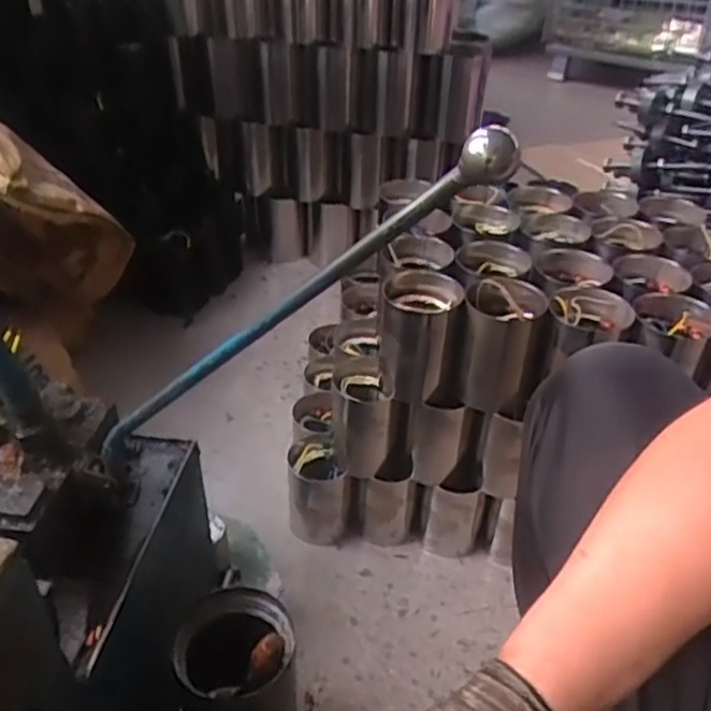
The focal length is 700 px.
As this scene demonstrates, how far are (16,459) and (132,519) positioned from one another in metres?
0.13

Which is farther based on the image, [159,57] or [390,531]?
[159,57]

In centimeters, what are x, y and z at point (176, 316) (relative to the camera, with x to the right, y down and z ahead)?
(-36.4, -8.0, 143.0)

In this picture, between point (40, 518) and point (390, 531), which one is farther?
point (390, 531)

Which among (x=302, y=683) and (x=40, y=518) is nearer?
(x=40, y=518)

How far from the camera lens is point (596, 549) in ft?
1.30

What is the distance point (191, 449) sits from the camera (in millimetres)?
769

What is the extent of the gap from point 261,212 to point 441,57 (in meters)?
0.51

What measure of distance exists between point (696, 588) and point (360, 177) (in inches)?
51.34

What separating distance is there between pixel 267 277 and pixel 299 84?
0.43m

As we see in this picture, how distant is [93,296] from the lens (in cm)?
111.7

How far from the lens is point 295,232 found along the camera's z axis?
5.334 ft

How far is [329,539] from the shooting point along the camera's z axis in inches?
38.68

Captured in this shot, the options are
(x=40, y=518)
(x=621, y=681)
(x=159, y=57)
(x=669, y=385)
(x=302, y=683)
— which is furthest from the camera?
(x=159, y=57)

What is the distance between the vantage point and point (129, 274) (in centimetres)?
138.1

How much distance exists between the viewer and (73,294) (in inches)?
42.87

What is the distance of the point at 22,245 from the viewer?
0.99 m

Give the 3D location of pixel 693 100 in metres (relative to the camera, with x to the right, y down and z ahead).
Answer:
(0.706, -0.533, 1.467)

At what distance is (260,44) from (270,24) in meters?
0.04

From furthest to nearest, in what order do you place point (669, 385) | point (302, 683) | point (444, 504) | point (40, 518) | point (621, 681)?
point (444, 504) → point (302, 683) → point (40, 518) → point (669, 385) → point (621, 681)

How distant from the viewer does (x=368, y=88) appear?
1525 millimetres

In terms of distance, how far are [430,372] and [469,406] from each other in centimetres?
6.4

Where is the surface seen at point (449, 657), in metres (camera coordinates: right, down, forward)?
(0.115, 0.369, 0.857)
